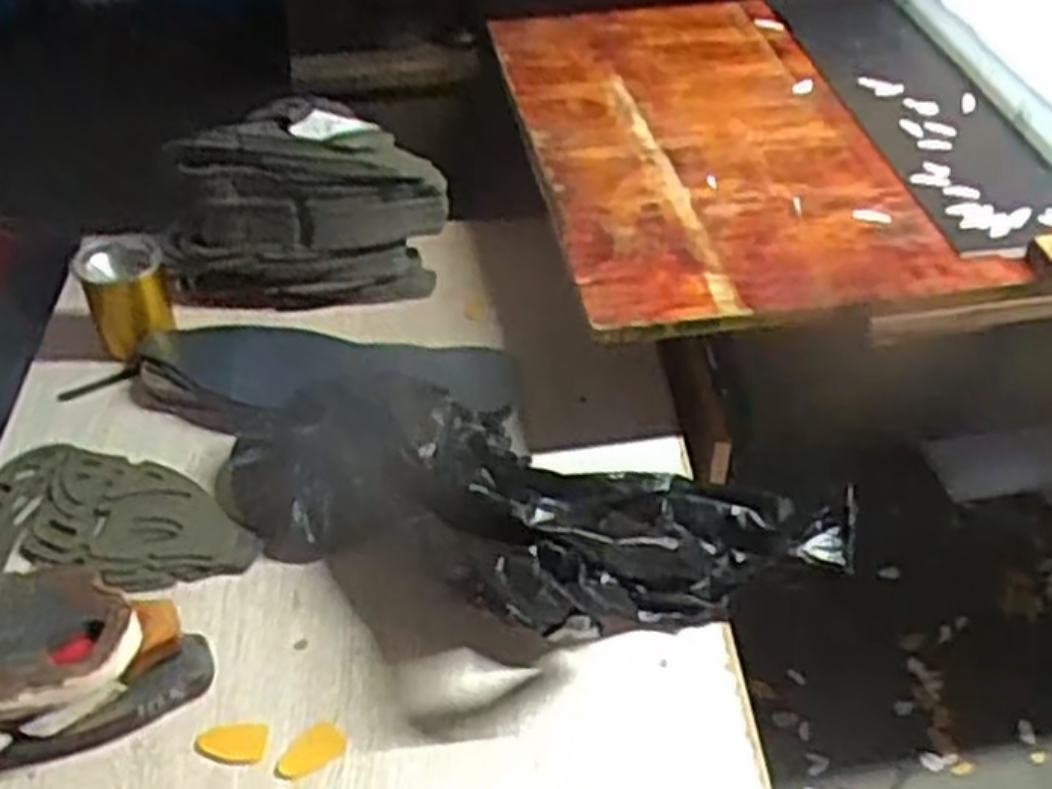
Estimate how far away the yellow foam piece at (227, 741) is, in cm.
73.8
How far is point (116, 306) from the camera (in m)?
1.00
